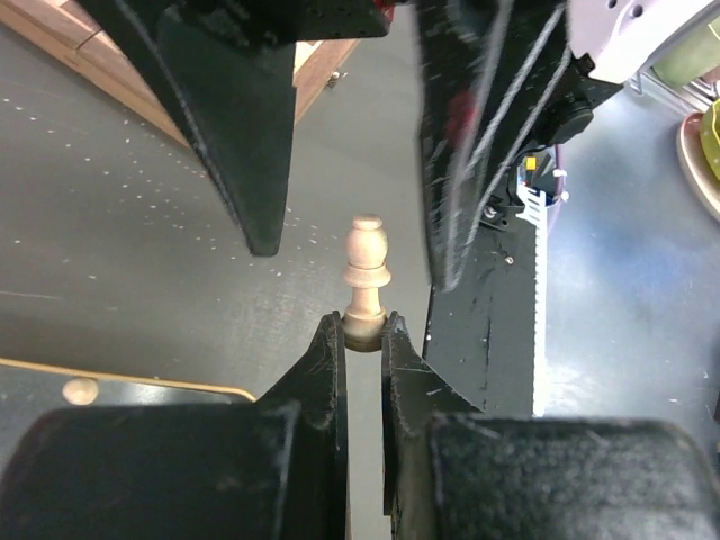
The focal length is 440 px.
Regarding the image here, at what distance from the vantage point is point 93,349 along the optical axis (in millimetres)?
273

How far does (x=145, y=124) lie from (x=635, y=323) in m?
0.53

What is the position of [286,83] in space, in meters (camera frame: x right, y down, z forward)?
(-0.028, -0.065, 0.152)

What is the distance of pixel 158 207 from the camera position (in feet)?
1.04

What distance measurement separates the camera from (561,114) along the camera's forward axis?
35.9 cm

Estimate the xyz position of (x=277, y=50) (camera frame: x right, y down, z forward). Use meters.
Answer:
(-0.030, -0.074, 0.146)

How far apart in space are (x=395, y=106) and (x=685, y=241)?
447mm

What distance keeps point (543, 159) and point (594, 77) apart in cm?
18.0

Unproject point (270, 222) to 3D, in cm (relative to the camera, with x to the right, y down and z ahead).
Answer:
(-3.4, -1.7, 15.7)

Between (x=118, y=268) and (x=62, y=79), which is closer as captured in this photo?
(x=118, y=268)

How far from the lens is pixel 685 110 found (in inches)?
28.26

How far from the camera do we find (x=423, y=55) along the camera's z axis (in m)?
0.09

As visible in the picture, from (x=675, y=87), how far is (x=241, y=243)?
0.79 m

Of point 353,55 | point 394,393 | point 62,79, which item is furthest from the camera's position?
point 353,55

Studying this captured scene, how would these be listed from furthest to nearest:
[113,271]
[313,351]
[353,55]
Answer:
[353,55], [113,271], [313,351]

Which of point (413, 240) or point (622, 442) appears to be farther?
point (413, 240)

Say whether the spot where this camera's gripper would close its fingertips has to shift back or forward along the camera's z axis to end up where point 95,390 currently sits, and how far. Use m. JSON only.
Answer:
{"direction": "forward", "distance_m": 0.098}

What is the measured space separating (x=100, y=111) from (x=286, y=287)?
0.19 metres

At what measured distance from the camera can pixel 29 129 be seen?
0.977 ft

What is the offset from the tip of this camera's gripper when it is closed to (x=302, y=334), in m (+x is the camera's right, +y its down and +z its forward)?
(-0.049, 0.029, 0.183)

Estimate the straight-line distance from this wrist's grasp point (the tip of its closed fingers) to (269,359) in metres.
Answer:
0.19

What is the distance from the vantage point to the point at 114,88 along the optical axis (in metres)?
0.32

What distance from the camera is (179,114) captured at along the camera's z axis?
0.12m

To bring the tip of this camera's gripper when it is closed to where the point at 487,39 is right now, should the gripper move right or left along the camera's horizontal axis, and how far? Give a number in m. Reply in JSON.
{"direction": "right", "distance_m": 0.021}

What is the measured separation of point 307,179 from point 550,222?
278 millimetres

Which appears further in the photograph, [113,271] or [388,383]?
[113,271]

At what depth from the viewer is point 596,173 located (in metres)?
0.55
